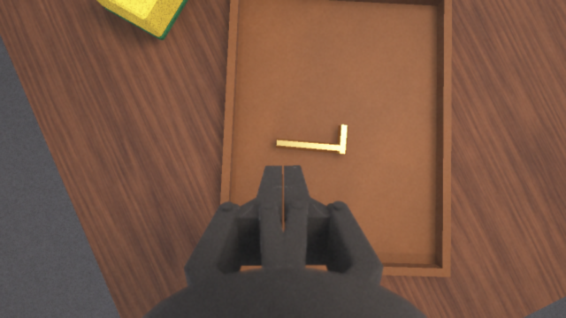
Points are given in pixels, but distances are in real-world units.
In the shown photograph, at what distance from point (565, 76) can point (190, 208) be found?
0.406 m

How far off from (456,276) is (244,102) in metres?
0.271

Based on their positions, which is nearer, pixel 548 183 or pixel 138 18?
pixel 138 18

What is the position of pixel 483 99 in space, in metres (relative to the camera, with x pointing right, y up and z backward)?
(0.205, 0.061, -0.264)

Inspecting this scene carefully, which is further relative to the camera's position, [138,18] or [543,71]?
[543,71]

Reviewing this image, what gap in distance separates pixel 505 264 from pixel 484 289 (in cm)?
3.3

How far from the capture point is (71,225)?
1.107 meters

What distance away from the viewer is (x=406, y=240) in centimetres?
25.2

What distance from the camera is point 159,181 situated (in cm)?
25.2

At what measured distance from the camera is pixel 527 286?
0.838 feet

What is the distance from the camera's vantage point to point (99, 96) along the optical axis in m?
0.255

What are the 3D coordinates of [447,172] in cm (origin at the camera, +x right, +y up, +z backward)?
(15.6, -1.3, -24.5)

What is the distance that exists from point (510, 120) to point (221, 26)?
310 millimetres

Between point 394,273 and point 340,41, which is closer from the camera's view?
point 394,273

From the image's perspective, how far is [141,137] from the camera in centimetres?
25.4

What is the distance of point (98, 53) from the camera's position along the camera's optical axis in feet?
0.843

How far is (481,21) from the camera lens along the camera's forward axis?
10.55 inches

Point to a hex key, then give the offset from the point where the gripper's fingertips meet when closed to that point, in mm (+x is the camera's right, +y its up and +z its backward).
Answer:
[317,145], offset (33, 27, -109)

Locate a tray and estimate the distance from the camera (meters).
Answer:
(359, 88), 0.258 meters
